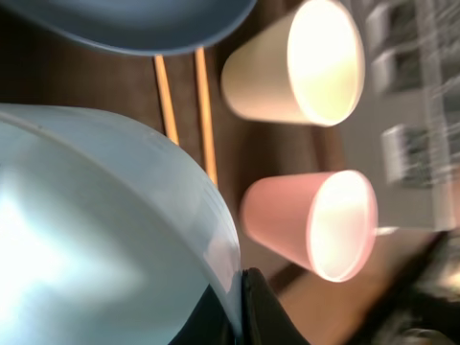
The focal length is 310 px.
<question>Relative to the camera, where is the pink cup? Axes are x right, y down, z forward; units are cm.</question>
<answer>[4.6, 2.4, 19.7]</answer>
